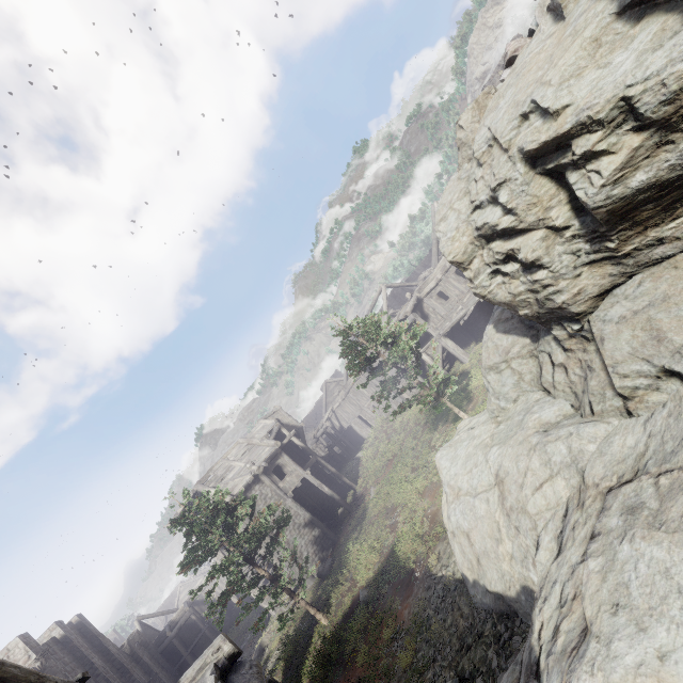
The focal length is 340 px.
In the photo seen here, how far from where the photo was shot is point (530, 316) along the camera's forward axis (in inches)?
289

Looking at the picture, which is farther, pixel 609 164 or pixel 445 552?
pixel 445 552

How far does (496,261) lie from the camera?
24.0 feet

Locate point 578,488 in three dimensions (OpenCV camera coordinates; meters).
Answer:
(4.00, 2.47, 5.76)

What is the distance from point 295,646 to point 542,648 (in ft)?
56.0

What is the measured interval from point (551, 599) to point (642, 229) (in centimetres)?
548

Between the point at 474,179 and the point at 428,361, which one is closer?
the point at 474,179

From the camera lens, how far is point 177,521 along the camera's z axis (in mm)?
15328

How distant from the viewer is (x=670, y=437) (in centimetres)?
456

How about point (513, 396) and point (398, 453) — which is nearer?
point (513, 396)

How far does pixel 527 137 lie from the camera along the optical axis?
535cm

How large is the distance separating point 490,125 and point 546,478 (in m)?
6.71

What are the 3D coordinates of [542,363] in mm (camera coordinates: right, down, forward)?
(4855, 528, 8242)

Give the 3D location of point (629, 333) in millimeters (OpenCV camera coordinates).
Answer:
(4579, -127, 5438)

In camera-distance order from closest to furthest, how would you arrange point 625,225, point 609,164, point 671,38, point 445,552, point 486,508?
1. point 671,38
2. point 609,164
3. point 625,225
4. point 486,508
5. point 445,552

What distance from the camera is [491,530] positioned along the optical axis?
7.68 meters

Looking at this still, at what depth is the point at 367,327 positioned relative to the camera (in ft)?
54.2

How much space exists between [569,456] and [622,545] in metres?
2.22

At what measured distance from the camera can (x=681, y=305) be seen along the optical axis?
4781 mm

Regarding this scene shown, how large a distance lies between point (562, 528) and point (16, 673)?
8703mm

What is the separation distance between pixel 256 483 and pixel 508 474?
802 inches

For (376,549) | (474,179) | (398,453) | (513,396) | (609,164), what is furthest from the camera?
(398,453)

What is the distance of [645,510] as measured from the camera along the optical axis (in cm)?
406
